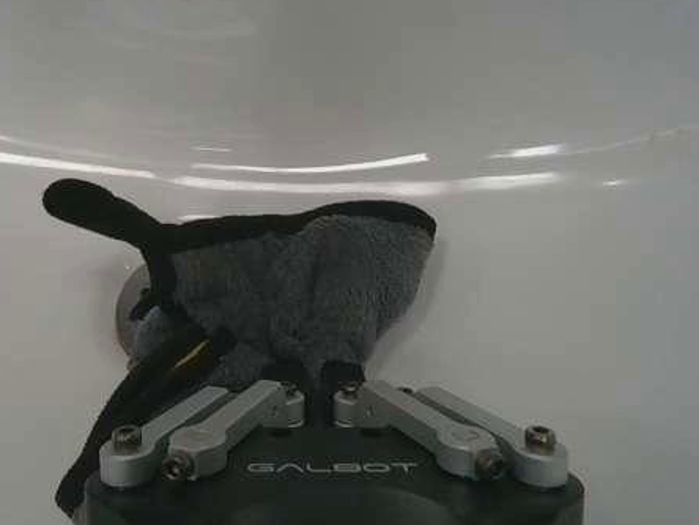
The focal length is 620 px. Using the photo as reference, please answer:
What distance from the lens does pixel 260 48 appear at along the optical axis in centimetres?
24.4

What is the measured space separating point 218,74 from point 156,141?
0.04m

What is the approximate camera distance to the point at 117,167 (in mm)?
266

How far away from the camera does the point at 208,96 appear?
0.846 feet

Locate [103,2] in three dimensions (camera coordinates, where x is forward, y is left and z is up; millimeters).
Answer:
(235, 100, 106)

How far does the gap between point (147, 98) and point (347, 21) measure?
3.69 inches

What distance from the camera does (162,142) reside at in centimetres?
26.5

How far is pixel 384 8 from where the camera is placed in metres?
0.23

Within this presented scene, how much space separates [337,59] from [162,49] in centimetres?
7.3

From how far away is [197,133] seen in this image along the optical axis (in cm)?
26.4

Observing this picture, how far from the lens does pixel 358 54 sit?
245 mm

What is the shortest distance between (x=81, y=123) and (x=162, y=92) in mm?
43

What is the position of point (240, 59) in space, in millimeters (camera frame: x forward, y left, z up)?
(247, 45, 84)

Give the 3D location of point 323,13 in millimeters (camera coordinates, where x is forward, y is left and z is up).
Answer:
(234, 10, 97)

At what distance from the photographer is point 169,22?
0.783ft

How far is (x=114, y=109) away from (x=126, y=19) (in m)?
0.04

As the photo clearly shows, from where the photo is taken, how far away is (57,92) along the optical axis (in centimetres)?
26.0
